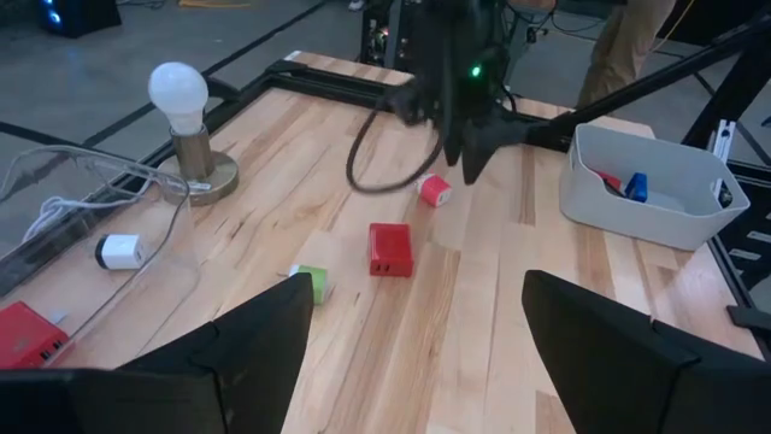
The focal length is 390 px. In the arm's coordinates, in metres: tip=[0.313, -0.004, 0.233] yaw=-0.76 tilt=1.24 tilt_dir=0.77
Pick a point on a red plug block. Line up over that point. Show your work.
Red plug block: at (392, 263)
Going straight down, the gripper lands: below the image
Error right in the image ≈ 0.016 m
Error up in the image ≈ 0.227 m
Image right, in the arm's axes = (cos(yaw), sin(yaw)) = (cos(-0.76), sin(-0.76)) = (0.725, -0.689)
Image up, in the arm's axes = (-sin(yaw), cos(yaw)) = (0.689, 0.725)
Move = error right × image right + error up × image up = 0.016 × (0.725, -0.689) + 0.227 × (0.689, 0.725) = (0.168, 0.154) m
Target = tip + move = (0.313, -0.004) + (0.168, 0.154) = (0.481, 0.150) m
Distance to move = √(0.168² + 0.154²) = 0.228 m
Lined up before the move (within 0.02 m)? 0.228 ≥ 0.02, so no
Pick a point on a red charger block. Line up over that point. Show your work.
Red charger block: at (33, 338)
Going straight down, the gripper lands: below the image
Error right in the image ≈ -0.275 m
Error up in the image ≈ 0.107 m
Image right, in the arm's axes = (cos(yaw), sin(yaw)) = (cos(-0.76), sin(-0.76)) = (0.725, -0.689)
Image up, in the arm's axes = (-sin(yaw), cos(yaw)) = (0.689, 0.725)
Move = error right × image right + error up × image up = -0.275 × (0.725, -0.689) + 0.107 × (0.689, 0.725) = (-0.126, 0.267) m
Target = tip + move = (0.313, -0.004) + (-0.126, 0.267) = (0.187, 0.263) m
Distance to move = √((-0.126)² + 0.267²) = 0.295 m
Lined up before the move (within 0.02 m)? 0.295 ≥ 0.02, so no
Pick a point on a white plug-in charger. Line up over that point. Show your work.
White plug-in charger: at (118, 247)
Going straight down, the gripper lands: below the image
Error right in the image ≈ -0.254 m
Error up in the image ≈ 0.204 m
Image right, in the arm's axes = (cos(yaw), sin(yaw)) = (cos(-0.76), sin(-0.76)) = (0.725, -0.689)
Image up, in the arm's axes = (-sin(yaw), cos(yaw)) = (0.689, 0.725)
Move = error right × image right + error up × image up = -0.254 × (0.725, -0.689) + 0.204 × (0.689, 0.725) = (-0.044, 0.323) m
Target = tip + move = (0.313, -0.004) + (-0.044, 0.323) = (0.269, 0.319) m
Distance to move = √((-0.044)² + 0.323²) = 0.326 m
Lined up before the move (within 0.02 m)? 0.326 ≥ 0.02, so no
